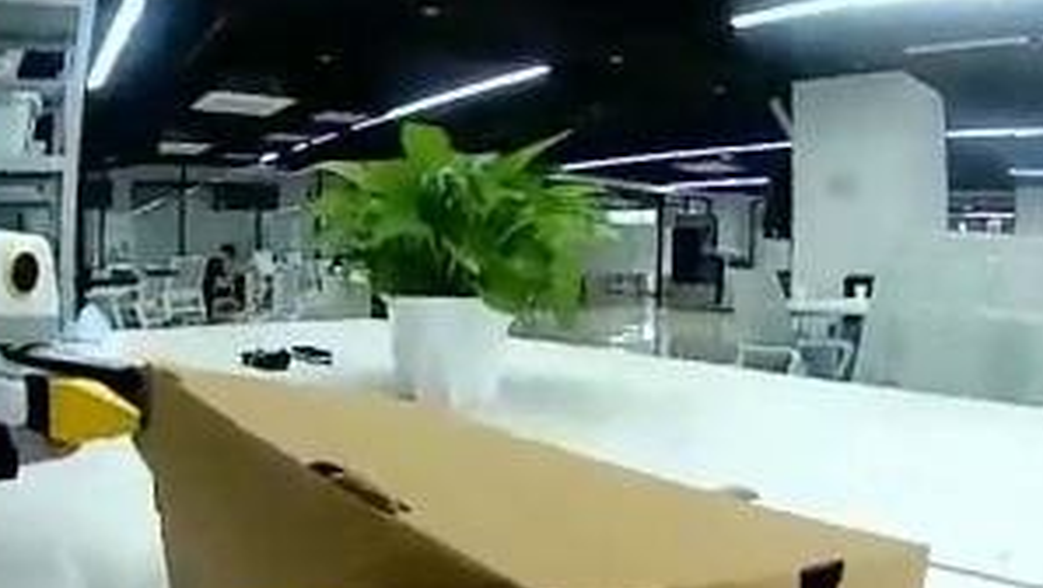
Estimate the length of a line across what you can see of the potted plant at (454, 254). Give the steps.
True size ≈ 27.2 cm
Endpoints: (381, 296), (578, 183)
Apparent size = sqrt((578 - 381)^2 + (296 - 183)^2) = 227 px
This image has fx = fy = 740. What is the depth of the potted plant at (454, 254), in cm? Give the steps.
Distance from the camera = focal length * true size / apparent size = 740 * 27.2 / 227 = 88.7 cm
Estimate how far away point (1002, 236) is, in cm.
100.3
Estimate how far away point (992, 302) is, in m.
1.000
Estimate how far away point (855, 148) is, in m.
4.992
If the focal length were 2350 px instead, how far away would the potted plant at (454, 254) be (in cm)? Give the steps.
Distance from the camera = focal length * true size / apparent size = 2350 * 27.2 / 227 = 281.6 cm
